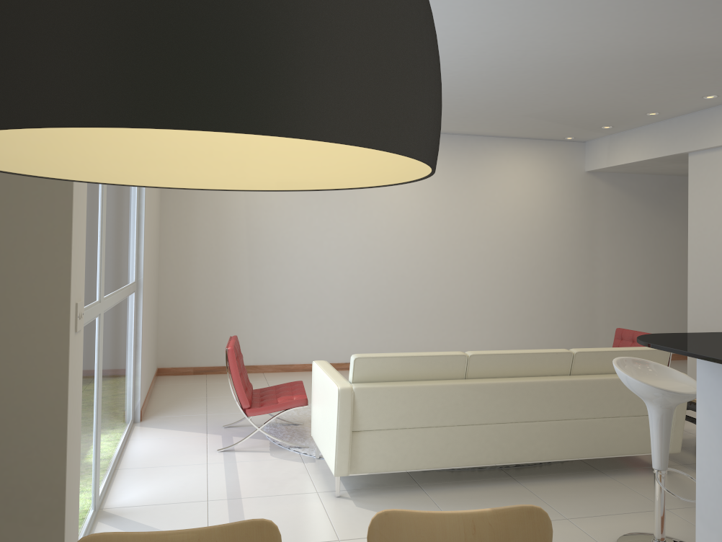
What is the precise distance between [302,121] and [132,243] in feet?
17.2

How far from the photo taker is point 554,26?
4419 millimetres

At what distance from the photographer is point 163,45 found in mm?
499

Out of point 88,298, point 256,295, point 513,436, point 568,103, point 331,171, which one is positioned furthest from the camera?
point 256,295

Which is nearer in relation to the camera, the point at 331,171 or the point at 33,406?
the point at 331,171

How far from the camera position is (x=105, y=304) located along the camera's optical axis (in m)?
3.96

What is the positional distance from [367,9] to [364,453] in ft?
12.6

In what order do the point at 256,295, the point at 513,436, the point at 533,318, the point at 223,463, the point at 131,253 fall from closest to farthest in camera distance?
the point at 513,436
the point at 223,463
the point at 131,253
the point at 256,295
the point at 533,318

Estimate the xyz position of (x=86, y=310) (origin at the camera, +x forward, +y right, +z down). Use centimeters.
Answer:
(334, -144, 20)

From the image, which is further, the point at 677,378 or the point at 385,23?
the point at 677,378

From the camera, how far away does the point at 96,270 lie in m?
3.68

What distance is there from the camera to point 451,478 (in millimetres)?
4557

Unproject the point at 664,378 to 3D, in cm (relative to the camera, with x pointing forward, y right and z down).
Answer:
(360, 169, 60)

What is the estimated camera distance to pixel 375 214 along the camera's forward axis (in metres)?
8.46

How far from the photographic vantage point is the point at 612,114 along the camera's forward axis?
23.9 ft

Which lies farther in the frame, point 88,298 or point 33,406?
point 88,298

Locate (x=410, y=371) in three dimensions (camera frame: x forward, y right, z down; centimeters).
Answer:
(420, 32, 65)

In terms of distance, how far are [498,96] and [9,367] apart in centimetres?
549

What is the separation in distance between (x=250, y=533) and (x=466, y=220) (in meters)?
7.41

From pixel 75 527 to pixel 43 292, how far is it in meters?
0.90

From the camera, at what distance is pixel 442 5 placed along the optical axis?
4065 millimetres

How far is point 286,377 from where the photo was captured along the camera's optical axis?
312 inches

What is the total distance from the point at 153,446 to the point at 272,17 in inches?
203
